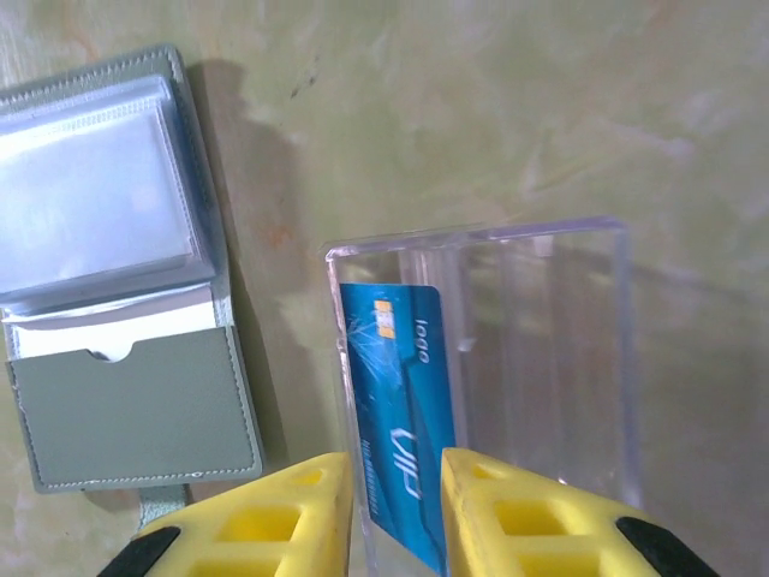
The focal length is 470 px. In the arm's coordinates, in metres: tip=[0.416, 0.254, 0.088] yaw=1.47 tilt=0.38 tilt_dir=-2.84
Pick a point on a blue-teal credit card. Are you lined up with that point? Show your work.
Blue-teal credit card: at (393, 321)
Where the gripper would land: (415, 412)
Offset right in the picture ~ -0.006 m
Offset up in the picture ~ 0.024 m
Picture right, in the arm's axes = (cos(yaw), sin(yaw)) = (cos(1.47), sin(1.47)) = (0.101, 0.995)
Picture up, in the arm's axes = (-sin(yaw), cos(yaw)) = (-0.995, 0.101)
Move = offset right * picture right + offset up * picture up = -0.006 * (0.101, 0.995) + 0.024 * (-0.995, 0.101) = (-0.024, -0.004) m
New position = tip + move = (0.416, 0.254) + (-0.024, -0.004) = (0.392, 0.250) m
Distance to move = sqrt((-0.024)**2 + (-0.004)**2) = 0.024 m
Lined up (within 0.02 m)? 0.024 >= 0.02, so no
